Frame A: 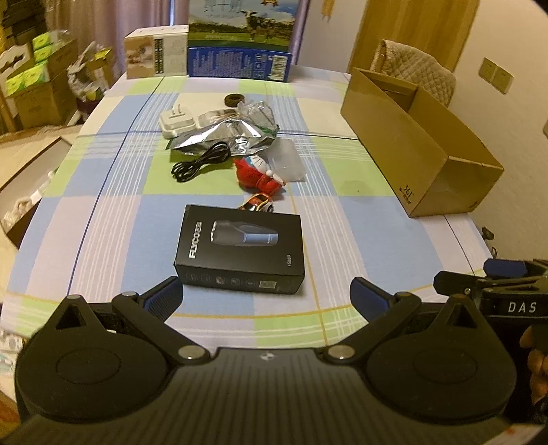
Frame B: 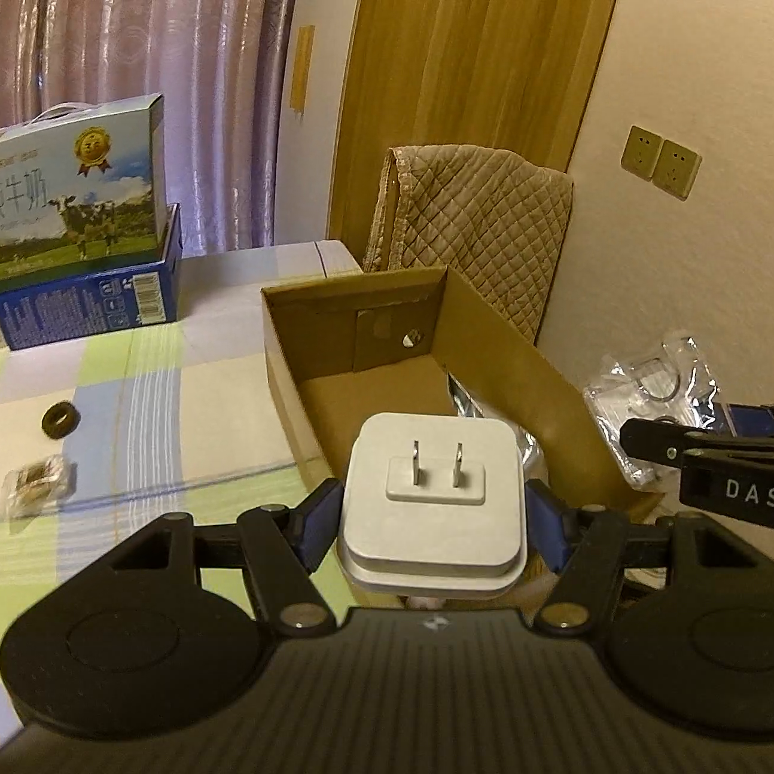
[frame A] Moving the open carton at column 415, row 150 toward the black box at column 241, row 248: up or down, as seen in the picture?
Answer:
Down.
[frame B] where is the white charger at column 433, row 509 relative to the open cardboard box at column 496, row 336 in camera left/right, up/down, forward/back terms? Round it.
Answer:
Left 6 cm, down 8 cm, back 32 cm.
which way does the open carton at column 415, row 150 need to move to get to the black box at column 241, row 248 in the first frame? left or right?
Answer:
Left.
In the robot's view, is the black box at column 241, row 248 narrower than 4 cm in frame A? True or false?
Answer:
False.
